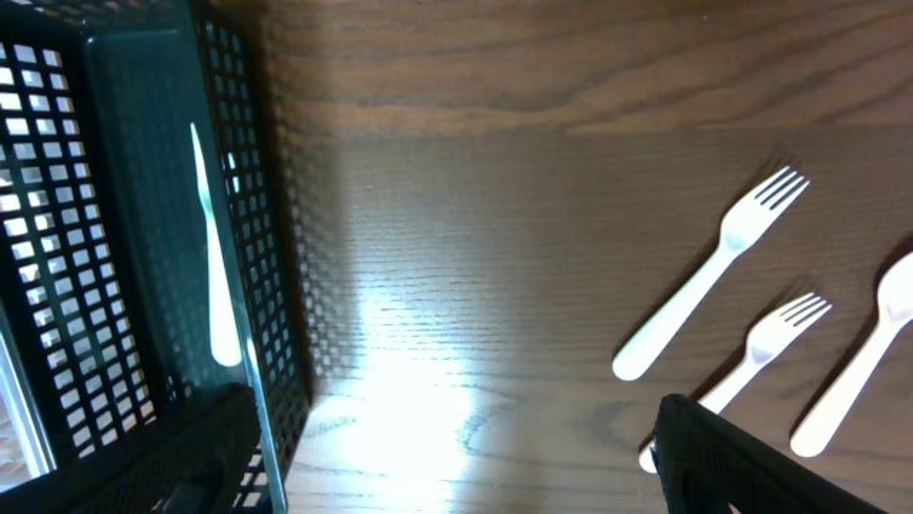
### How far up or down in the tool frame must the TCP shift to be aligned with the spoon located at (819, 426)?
Down 0.163 m

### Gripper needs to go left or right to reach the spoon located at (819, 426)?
Right

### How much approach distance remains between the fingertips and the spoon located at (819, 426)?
0.164 m

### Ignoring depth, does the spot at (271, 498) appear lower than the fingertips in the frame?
Yes

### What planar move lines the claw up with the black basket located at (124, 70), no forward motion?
Left 0.197 m; up 0.058 m

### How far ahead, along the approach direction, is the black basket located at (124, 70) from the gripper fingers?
0.221 m

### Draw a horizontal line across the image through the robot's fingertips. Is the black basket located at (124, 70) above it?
Yes

